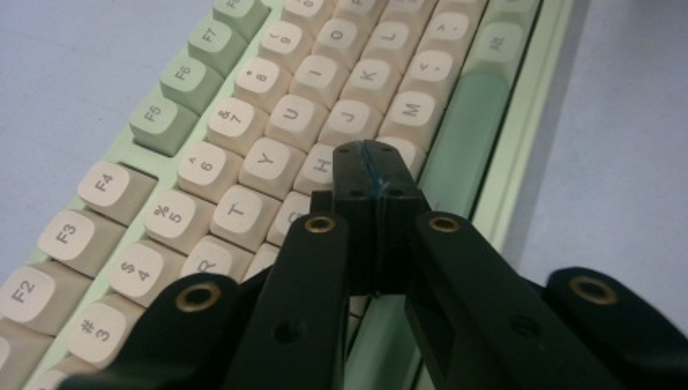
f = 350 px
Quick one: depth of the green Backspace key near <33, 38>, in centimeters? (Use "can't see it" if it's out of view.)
can't see it

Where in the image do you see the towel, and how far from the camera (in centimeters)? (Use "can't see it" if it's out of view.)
can't see it

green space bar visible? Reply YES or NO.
YES

